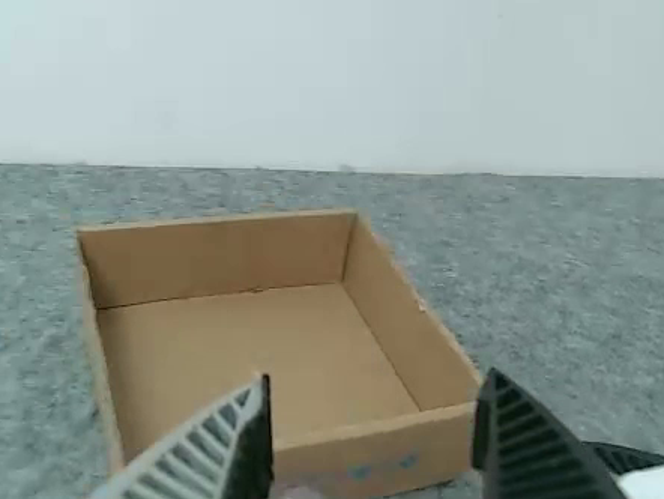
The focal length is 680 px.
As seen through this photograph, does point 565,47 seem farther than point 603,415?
Yes

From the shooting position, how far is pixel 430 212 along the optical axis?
1.961 ft

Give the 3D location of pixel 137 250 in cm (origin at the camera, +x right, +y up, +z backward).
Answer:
(-12.0, -0.1, -42.3)

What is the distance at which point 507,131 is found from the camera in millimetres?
655

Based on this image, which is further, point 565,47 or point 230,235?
point 565,47

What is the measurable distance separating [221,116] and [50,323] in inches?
9.50

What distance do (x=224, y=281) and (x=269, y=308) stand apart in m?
0.04

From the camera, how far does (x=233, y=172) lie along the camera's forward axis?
597 mm

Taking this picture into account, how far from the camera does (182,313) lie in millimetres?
449

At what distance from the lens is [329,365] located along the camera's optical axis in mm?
434

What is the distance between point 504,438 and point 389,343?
13.28 inches

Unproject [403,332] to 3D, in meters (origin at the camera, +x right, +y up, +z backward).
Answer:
(0.045, -0.053, -0.427)

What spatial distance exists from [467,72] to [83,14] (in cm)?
31.7

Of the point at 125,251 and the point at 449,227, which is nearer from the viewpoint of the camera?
the point at 125,251

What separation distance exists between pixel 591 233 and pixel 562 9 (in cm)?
19.5

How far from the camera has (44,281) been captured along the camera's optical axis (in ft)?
1.44

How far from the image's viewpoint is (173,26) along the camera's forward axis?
525 millimetres

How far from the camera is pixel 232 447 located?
10.3 centimetres

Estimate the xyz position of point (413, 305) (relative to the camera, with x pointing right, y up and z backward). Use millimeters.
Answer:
(50, -35, -412)

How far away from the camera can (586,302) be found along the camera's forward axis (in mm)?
537

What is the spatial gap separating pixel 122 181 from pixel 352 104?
20.5cm
